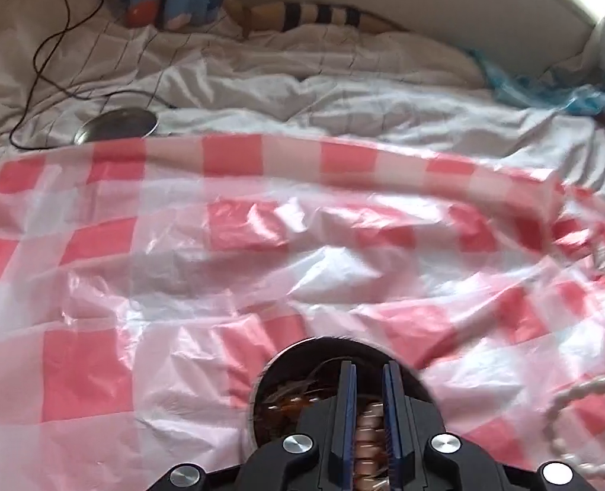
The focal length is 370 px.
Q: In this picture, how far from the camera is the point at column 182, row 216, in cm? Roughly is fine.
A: Roughly 27cm from the viewpoint.
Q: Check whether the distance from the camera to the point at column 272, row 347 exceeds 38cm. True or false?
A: false
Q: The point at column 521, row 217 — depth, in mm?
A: About 391mm.
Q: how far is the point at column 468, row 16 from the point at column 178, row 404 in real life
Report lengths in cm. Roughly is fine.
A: That's roughly 107cm.
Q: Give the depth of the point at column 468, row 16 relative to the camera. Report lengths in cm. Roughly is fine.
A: Its depth is about 79cm.
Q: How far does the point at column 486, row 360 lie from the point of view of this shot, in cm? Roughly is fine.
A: 24cm, roughly.
